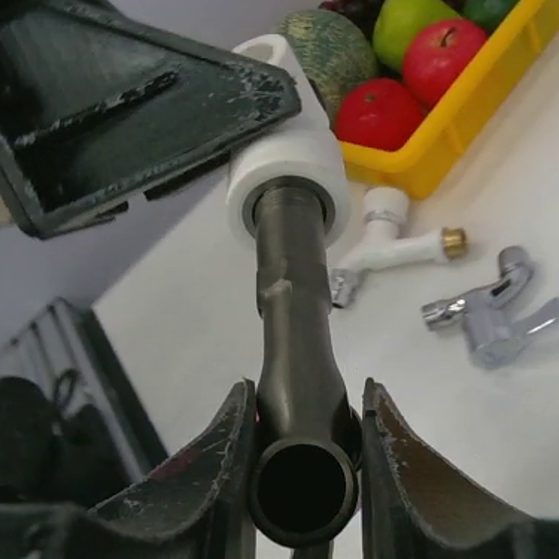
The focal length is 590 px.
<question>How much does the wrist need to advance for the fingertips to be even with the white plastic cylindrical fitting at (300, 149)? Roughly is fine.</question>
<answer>6 centimeters</answer>
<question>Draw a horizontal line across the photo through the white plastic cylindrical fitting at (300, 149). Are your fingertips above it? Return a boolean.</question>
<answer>false</answer>
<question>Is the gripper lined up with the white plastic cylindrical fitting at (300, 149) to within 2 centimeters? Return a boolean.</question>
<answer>false</answer>
